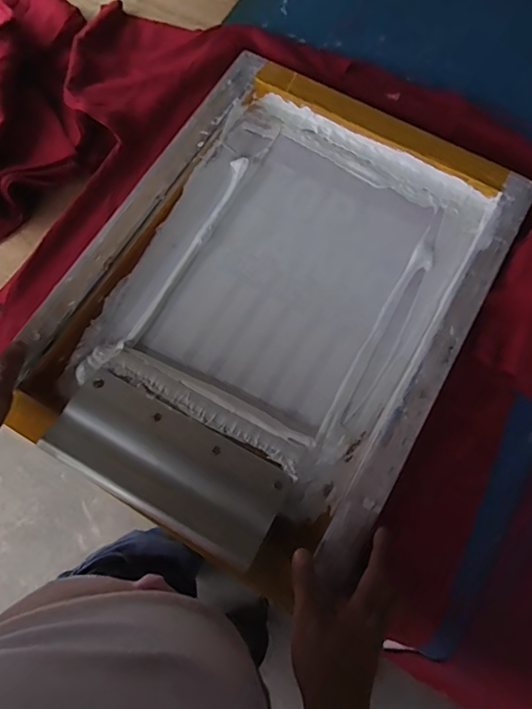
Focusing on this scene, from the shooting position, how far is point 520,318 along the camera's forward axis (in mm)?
575

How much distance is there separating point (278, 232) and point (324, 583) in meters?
0.422

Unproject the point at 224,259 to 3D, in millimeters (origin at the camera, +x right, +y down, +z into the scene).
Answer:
(-54, -125, 629)

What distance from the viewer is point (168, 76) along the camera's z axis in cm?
71.6

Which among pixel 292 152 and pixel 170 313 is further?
pixel 292 152

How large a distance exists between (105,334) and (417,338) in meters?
0.389

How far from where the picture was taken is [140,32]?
2.502ft

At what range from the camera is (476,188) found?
25.26 inches

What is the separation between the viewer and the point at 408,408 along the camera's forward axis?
54.7cm

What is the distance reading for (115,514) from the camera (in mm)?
1405

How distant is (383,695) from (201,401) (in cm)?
131.2

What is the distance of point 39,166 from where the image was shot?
0.652m

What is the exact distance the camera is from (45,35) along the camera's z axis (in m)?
0.716

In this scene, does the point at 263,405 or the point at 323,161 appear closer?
the point at 263,405

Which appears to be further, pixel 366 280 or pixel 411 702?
pixel 411 702

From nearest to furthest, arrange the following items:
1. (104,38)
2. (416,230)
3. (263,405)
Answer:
(263,405) → (416,230) → (104,38)

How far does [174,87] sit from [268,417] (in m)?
0.511

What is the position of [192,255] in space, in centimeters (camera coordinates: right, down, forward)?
(-9.8, -13.1, 63.2)

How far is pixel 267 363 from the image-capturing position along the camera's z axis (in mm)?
590

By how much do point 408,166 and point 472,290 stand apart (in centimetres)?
21.0

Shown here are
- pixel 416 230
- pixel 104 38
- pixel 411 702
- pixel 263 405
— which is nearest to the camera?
pixel 263 405

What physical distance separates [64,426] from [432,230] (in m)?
0.519

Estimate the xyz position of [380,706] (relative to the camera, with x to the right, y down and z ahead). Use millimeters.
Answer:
(325, 1001, 1399)
